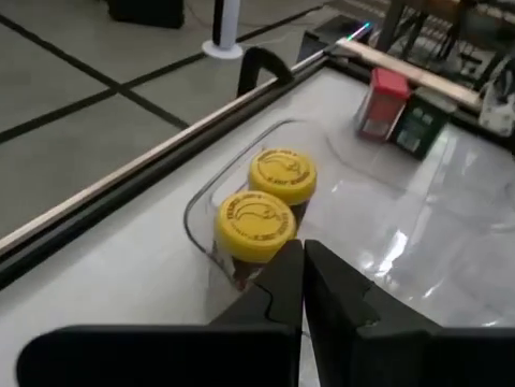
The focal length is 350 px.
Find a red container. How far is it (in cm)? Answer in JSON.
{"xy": [386, 97], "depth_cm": 44.8}
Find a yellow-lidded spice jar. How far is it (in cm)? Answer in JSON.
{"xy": [282, 175], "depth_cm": 23.7}
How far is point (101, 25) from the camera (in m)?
2.491
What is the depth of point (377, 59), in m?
0.675
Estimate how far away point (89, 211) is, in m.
0.308
